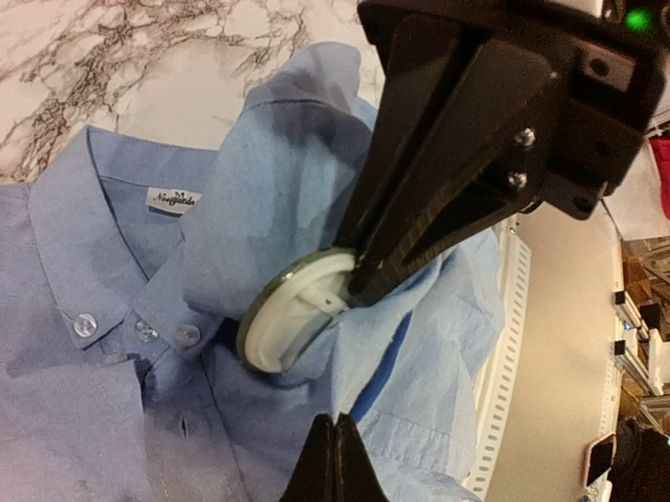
in the photo, does the shirt at column 131, row 402 have to go down or up to get to the white button at column 85, row 323? Up.
Moving left or right — which one takes the gripper away from the white button at column 85, row 323? Right.
Tell me whether the collar at column 98, row 282 needs to go down or up in the image to reach the shirt at column 131, row 402. Down.
In the frame, are the gripper jaws left or right of the collar at column 98, row 282? Right.
Is the gripper positioned right of where the shirt at column 131, row 402 is? Yes or no? Yes.
